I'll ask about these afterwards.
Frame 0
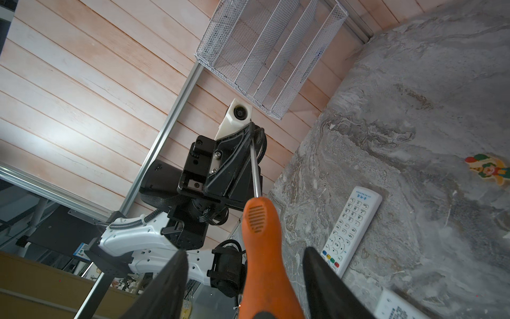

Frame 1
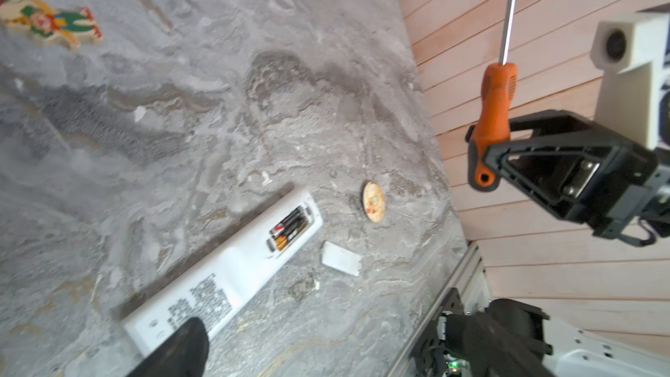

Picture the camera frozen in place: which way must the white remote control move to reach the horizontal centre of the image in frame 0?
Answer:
Left
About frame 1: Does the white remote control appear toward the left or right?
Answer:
Left
